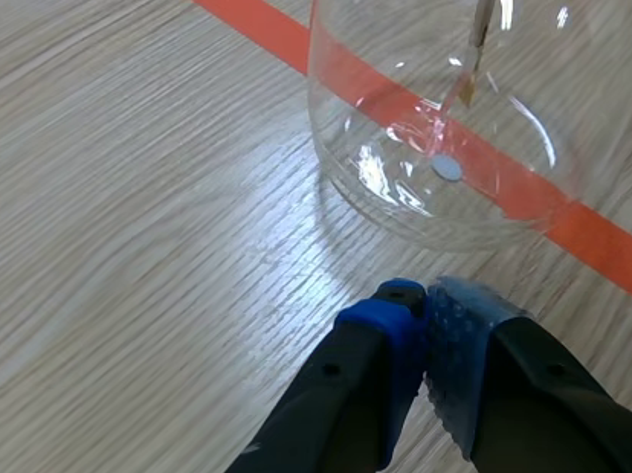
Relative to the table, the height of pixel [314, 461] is 3 in.
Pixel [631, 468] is 3 in above the table.
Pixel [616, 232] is 0 in above the table.
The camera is 6 in above the table.
